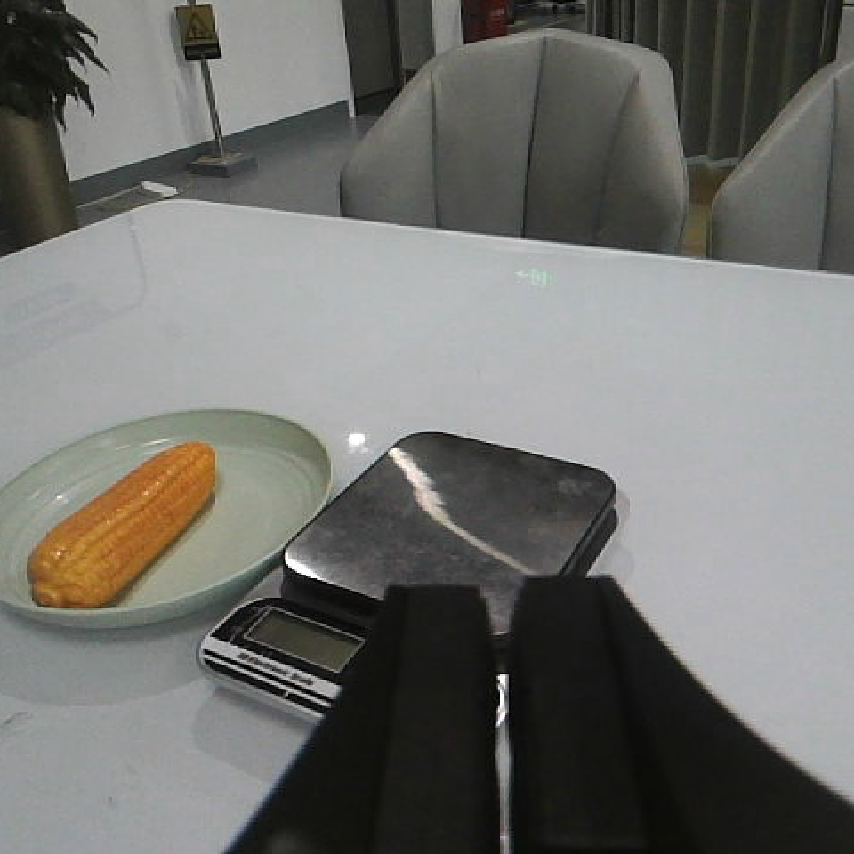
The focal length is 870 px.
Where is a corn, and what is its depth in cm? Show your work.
Location: (107, 543)
Opposite edges: (40, 604), (209, 446)
Span in the image = sqrt((209 - 40)**2 + (604 - 446)**2) = 231 px
Real span ~ 13.0 cm
Distance from the camera = focal length * real span / span in the image = 870 * 13.0 / 231 = 49.0 cm
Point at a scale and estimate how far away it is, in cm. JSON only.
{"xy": [459, 511], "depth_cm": 45.9}
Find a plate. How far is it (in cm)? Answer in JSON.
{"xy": [274, 467], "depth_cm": 56.1}
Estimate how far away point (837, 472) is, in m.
0.54
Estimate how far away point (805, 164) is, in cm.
105.7
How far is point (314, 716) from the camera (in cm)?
36.7
